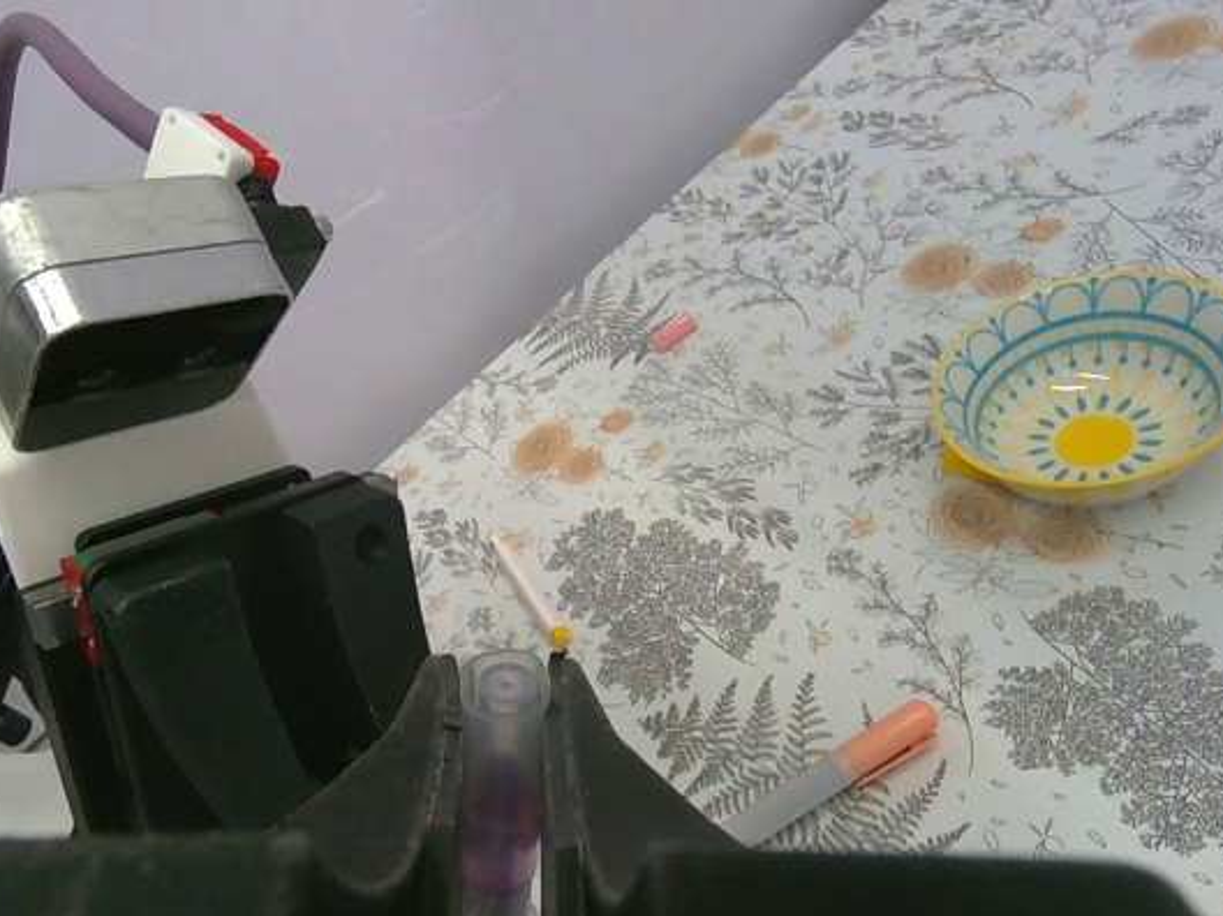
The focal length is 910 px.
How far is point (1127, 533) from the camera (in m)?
0.39
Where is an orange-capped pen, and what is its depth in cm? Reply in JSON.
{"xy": [879, 750], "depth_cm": 37.6}
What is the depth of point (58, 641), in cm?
15.8
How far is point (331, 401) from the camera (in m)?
0.70
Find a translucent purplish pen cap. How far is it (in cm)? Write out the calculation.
Location: (505, 683)
Edges: (505, 653), (505, 889)
Apparent size = 889 − 653 = 236 px
Real size ≈ 3.4 cm
Depth = focal length × real size / apparent size = 910 × 3.4 / 236 = 13.1 cm
